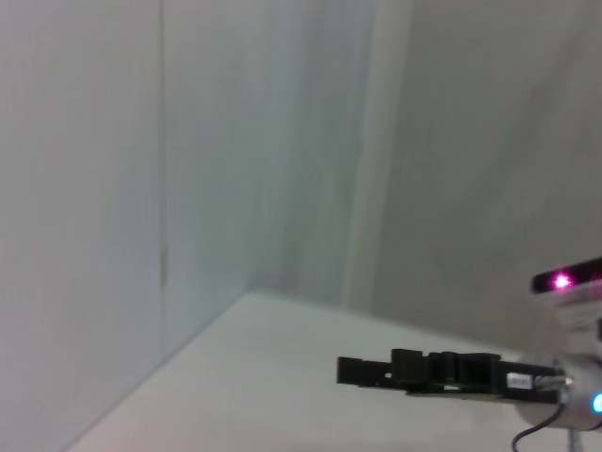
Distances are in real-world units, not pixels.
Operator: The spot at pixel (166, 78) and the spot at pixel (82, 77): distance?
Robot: 11.3 cm
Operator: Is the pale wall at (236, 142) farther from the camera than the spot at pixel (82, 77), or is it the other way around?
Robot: the pale wall at (236, 142)
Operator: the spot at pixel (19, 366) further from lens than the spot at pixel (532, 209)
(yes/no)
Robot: no
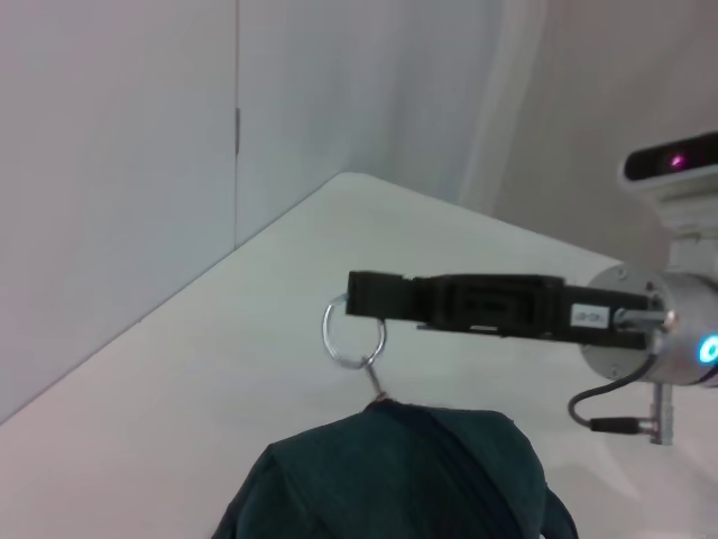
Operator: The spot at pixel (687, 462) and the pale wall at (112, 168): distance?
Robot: 47.3 cm
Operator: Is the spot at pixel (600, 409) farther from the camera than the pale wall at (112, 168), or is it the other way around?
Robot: the spot at pixel (600, 409)
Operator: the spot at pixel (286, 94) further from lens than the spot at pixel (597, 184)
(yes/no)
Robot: no
